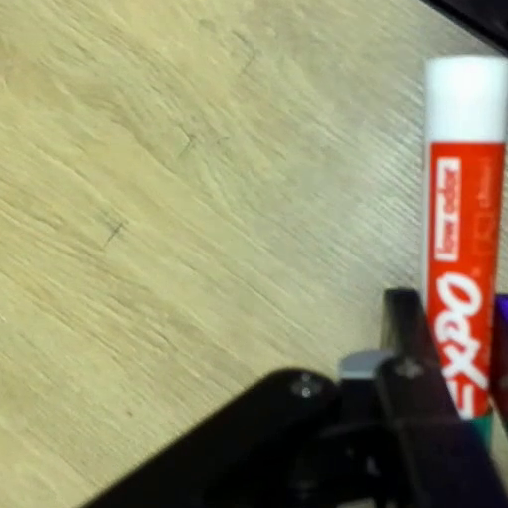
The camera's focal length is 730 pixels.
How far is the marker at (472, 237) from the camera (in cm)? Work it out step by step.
Real span: about 1.6 cm
Endpoints: (426, 234), (499, 239)
Span in pixels = sqrt((499 - 426)^2 + (239 - 234)^2) = 73 px
Depth = focal length * real span / span in pixels = 730 * 1.6 / 73 = 16.0 cm
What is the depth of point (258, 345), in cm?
38.7
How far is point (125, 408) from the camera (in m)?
0.400
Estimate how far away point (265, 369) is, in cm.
38.6
